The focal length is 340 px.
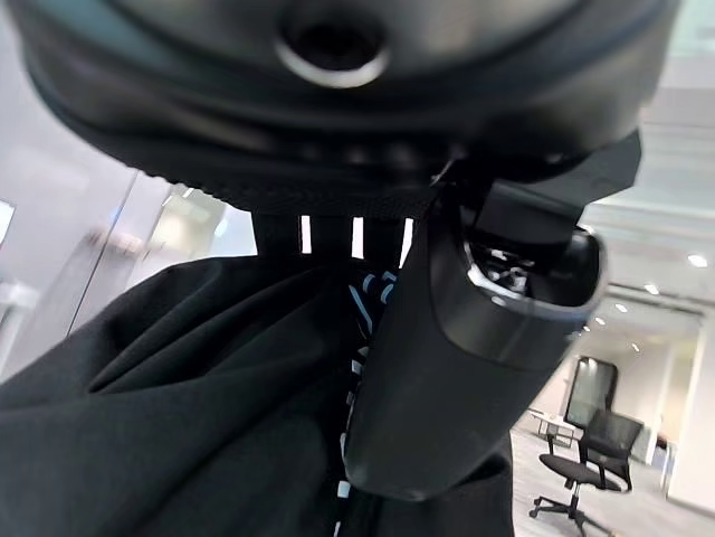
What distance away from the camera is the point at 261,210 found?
99 mm

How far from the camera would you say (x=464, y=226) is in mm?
62

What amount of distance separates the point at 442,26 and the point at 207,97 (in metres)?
0.034

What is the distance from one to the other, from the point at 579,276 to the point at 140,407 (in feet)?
0.340

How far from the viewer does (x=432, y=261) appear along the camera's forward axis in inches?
2.45

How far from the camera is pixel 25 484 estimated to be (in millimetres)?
77

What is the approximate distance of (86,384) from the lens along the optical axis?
8.8 cm

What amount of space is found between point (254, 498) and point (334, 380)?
35mm

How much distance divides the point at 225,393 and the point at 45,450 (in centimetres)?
4.1

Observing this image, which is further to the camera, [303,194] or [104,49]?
[303,194]

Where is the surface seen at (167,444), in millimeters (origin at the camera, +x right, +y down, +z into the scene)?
(-51, 41, 85)

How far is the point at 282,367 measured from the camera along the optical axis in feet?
0.307

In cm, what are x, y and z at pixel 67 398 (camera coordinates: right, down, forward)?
(-7.7, 3.0, 8.5)

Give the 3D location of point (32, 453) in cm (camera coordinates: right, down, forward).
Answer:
(-8.0, 4.0, 7.8)

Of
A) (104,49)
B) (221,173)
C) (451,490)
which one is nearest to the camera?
(104,49)

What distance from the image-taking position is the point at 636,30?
0.131 ft

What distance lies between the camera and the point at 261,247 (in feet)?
0.402

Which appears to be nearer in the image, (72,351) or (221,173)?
(221,173)

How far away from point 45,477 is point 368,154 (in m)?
0.103

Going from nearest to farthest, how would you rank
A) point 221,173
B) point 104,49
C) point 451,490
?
point 104,49 < point 221,173 < point 451,490

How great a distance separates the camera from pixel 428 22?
0.040 m

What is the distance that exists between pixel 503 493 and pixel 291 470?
6.6cm

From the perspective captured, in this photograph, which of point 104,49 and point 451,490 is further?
point 451,490
